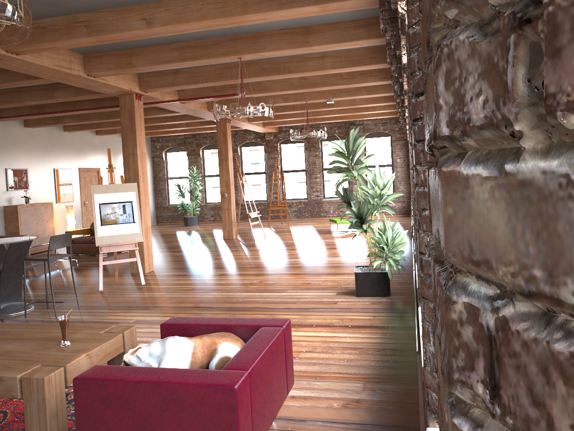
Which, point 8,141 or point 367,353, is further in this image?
point 8,141

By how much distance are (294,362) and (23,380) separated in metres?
2.10

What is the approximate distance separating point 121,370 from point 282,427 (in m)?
1.10

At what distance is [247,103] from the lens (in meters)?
6.19

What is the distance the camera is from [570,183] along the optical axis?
0.21 m

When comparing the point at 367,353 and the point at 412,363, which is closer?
the point at 412,363

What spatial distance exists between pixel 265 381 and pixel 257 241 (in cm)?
947

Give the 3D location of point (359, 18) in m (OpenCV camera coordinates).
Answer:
(0.88, -2.11, 6.01)

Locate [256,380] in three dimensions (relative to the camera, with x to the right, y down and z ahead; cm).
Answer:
(-16, 95, 253)

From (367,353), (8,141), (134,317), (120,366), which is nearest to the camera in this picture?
(120,366)

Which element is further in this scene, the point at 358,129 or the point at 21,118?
the point at 21,118

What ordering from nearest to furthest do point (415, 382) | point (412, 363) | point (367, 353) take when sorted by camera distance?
point (415, 382)
point (412, 363)
point (367, 353)

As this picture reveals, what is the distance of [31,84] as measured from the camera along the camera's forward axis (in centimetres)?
745

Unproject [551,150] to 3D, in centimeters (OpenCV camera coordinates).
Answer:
(12, -2, 23)

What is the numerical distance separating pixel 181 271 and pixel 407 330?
15.9ft

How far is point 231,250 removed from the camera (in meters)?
10.7

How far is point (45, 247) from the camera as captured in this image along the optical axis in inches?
488

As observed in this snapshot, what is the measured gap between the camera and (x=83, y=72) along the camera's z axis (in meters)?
6.95

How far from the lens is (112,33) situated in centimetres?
522

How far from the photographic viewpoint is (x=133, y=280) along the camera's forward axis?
7.96m

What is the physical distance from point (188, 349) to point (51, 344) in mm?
973

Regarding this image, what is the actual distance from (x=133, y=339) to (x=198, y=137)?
1508cm

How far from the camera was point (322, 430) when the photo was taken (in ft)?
9.78
